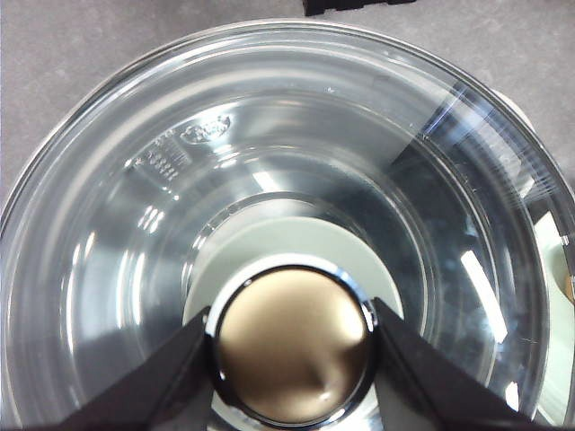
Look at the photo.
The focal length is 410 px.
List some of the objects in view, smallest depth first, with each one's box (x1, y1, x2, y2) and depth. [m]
black plastic part: [374, 298, 575, 431]; 0.077 m
black plastic part: [25, 307, 213, 431]; 0.078 m

